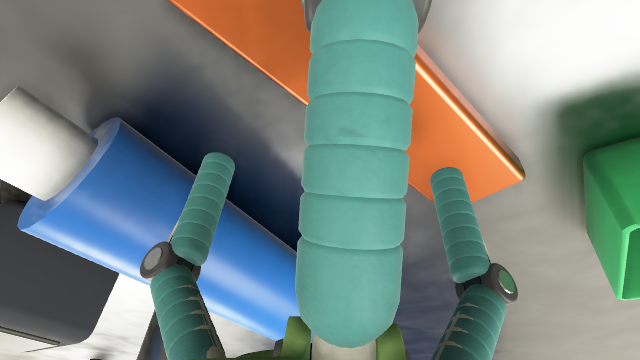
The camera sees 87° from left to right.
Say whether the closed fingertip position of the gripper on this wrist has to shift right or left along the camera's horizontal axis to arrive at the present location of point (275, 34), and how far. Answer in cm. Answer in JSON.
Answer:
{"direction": "left", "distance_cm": 2.3}

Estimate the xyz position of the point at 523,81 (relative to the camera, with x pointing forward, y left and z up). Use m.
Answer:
(0.156, -0.094, 0.045)

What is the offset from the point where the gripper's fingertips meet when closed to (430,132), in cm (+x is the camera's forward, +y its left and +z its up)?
(3.0, -4.5, -0.2)

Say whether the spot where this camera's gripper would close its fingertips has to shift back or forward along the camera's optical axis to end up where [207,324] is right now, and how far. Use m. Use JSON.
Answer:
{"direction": "back", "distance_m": 0.032}

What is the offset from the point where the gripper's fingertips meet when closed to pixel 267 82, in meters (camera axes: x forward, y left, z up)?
(0.035, 0.032, 0.023)

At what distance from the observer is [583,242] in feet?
0.85

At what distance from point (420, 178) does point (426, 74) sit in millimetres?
65

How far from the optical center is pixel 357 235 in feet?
0.13

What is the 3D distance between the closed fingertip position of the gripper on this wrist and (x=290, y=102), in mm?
50

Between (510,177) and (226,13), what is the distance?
158 mm

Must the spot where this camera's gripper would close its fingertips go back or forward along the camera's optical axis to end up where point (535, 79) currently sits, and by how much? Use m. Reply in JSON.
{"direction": "forward", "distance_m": 0.026}

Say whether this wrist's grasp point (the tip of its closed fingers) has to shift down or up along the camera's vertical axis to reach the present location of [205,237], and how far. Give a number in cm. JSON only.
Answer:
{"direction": "down", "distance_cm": 4.5}

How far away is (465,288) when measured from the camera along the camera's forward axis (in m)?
0.12

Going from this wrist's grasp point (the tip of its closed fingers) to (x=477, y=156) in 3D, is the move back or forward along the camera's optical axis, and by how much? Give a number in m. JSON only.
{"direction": "forward", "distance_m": 0.040}

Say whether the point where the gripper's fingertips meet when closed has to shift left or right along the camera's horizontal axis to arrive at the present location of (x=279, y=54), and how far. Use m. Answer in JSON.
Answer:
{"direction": "left", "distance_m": 0.022}

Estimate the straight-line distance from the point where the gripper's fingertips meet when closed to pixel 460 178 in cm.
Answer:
5.8

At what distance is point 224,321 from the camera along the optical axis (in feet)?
1.50

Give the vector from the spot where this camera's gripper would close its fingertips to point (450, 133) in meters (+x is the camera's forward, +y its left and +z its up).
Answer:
(0.030, -0.054, -0.003)

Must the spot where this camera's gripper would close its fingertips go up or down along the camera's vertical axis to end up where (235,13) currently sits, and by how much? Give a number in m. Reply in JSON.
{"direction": "up", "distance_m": 0.035}
